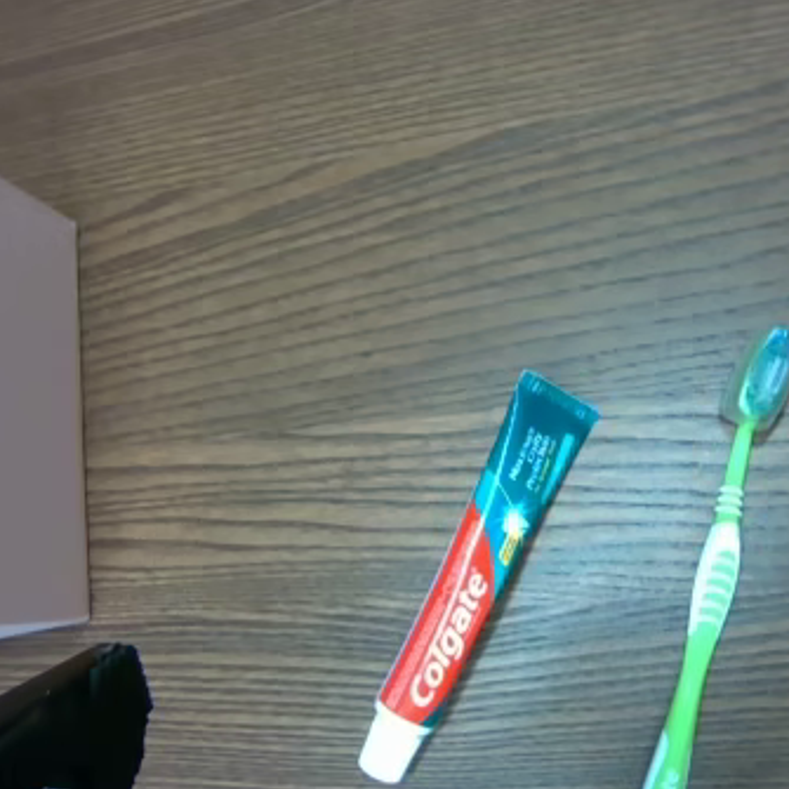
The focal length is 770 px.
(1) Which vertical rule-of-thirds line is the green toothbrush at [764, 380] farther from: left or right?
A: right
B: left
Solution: B
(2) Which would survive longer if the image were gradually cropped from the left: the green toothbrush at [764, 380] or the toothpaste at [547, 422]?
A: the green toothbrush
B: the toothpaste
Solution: A
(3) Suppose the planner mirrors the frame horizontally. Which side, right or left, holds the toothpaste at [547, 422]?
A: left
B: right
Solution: A
